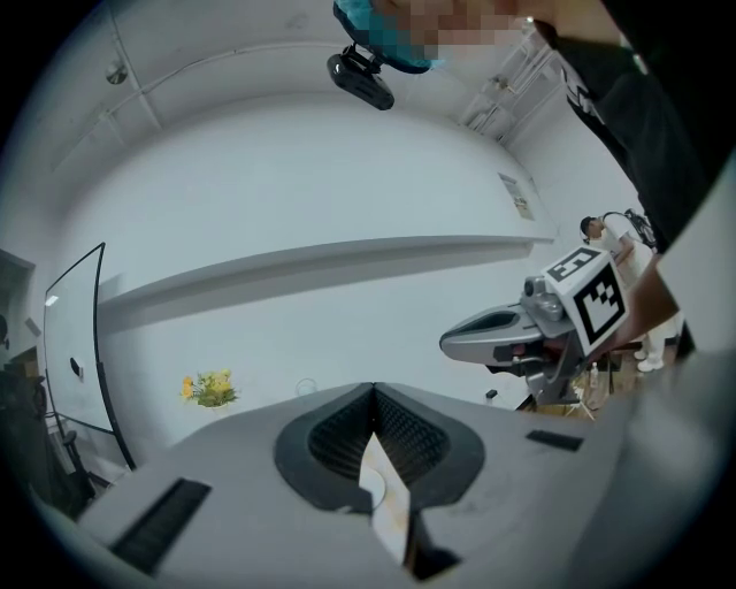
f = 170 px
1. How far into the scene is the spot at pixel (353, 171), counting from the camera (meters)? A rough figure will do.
0.85
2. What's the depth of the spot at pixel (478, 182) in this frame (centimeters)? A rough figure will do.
116
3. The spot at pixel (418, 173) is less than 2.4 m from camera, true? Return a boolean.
true
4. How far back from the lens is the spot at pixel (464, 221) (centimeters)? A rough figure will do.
98
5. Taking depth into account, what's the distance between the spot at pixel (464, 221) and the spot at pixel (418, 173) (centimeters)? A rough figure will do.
43
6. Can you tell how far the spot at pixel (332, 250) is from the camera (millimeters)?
809
